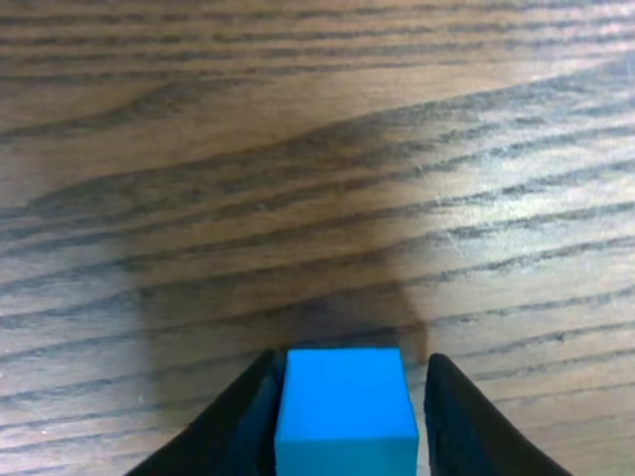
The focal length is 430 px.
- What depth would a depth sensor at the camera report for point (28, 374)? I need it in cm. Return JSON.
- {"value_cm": 10.1}
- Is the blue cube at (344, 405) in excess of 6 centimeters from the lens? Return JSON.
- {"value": true}
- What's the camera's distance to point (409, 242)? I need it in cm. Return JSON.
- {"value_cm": 8.8}
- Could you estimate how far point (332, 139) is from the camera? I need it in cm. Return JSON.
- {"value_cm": 8.1}
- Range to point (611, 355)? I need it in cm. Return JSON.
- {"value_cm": 9.7}
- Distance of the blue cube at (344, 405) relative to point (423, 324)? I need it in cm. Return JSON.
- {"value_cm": 2.8}
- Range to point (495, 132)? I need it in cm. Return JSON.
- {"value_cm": 8.0}
